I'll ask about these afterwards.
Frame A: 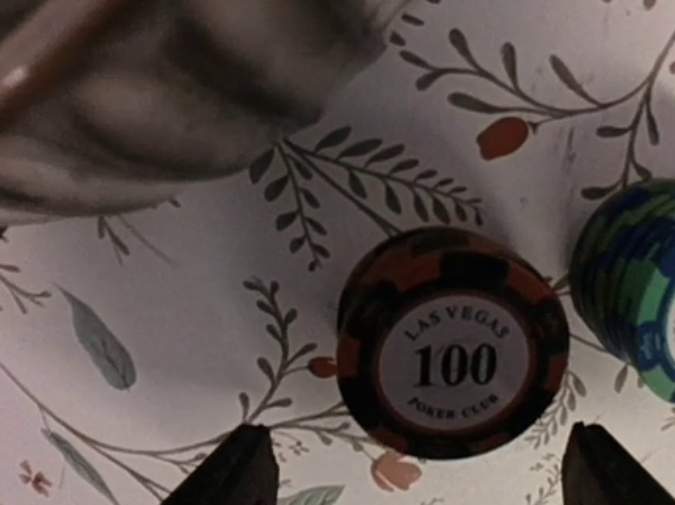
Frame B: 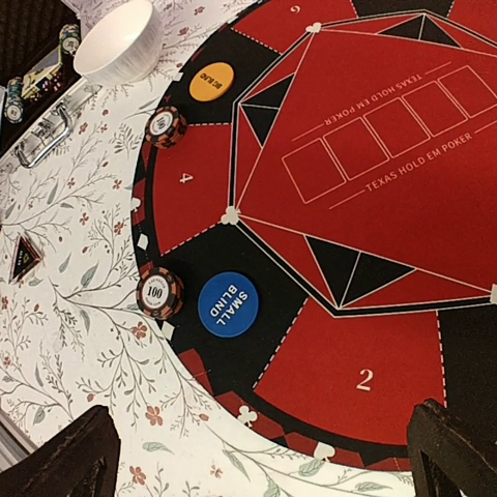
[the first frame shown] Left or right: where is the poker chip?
right
